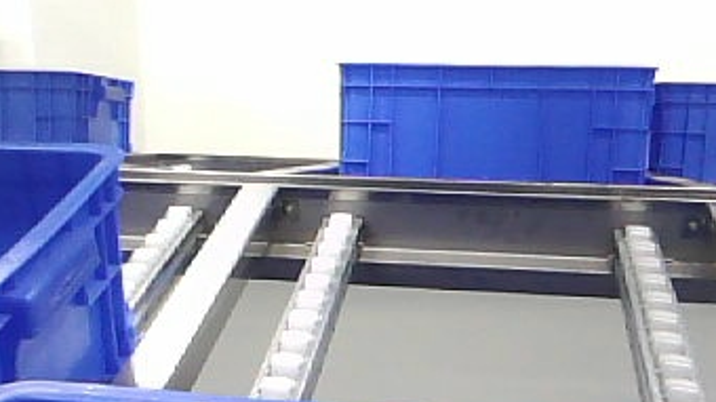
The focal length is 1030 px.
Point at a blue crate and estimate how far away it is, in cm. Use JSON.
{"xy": [535, 125], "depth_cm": 131.3}
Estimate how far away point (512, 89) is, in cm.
130.4
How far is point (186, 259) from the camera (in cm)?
99.8
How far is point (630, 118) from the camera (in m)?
1.296
